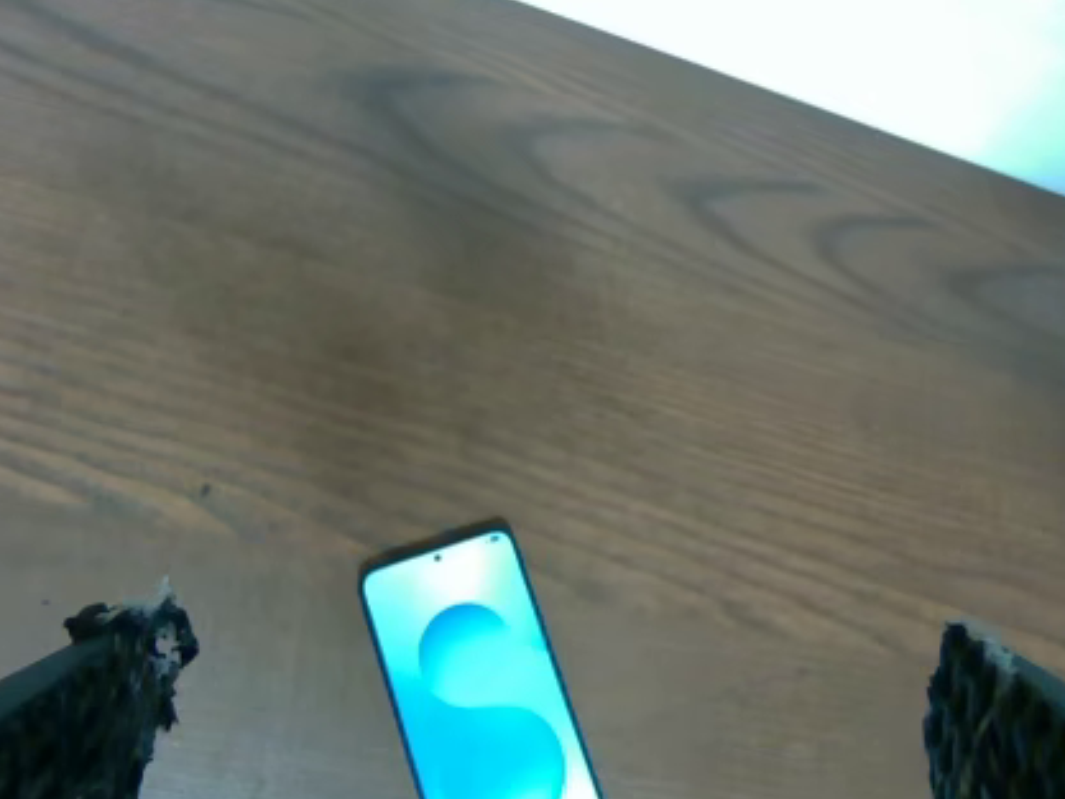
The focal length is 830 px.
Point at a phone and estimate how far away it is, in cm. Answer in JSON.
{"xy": [509, 787], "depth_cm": 36.1}
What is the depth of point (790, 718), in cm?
42.0
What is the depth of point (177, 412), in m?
0.38
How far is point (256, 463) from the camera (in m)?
0.38
